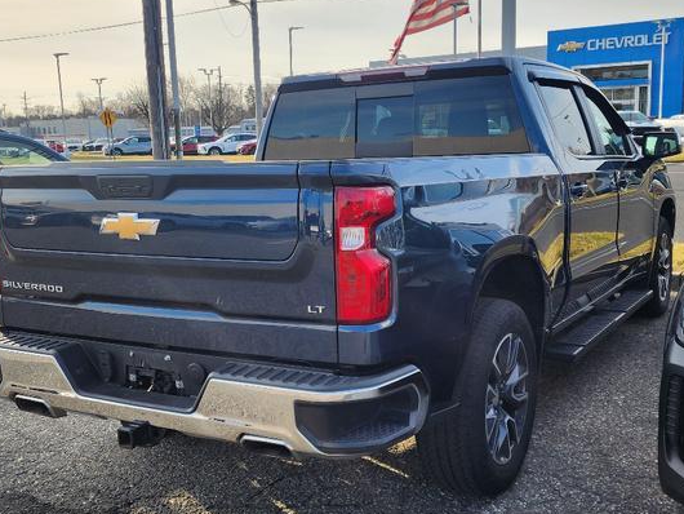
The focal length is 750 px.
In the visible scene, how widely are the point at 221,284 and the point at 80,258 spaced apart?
0.72 m

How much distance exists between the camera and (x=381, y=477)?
3.60m

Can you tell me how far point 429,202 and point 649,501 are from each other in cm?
171

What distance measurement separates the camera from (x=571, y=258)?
4.18 m

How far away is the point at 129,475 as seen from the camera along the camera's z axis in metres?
3.70

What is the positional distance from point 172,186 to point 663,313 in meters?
5.13

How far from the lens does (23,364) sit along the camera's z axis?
3.14 m

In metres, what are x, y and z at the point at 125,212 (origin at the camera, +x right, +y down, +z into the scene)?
(-0.85, -0.17, 2.93)

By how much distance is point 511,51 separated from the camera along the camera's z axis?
11.2m

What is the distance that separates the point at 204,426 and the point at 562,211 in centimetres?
227

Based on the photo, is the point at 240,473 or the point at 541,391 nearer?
the point at 240,473

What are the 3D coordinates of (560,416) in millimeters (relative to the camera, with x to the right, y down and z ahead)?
(1257, 916, 4289)

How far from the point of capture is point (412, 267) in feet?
8.70

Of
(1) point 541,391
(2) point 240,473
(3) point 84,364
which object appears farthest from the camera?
(1) point 541,391

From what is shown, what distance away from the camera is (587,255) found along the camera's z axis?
448 cm

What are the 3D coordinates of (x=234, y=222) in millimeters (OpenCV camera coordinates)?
(-387, -123, 2687)

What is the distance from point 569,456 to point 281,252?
204 centimetres

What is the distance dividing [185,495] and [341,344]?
4.74ft

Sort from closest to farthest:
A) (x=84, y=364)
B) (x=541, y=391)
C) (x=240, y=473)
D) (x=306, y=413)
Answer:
(x=306, y=413) → (x=84, y=364) → (x=240, y=473) → (x=541, y=391)

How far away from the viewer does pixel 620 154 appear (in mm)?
5319

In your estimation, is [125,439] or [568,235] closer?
[125,439]

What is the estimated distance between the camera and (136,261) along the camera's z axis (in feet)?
9.62
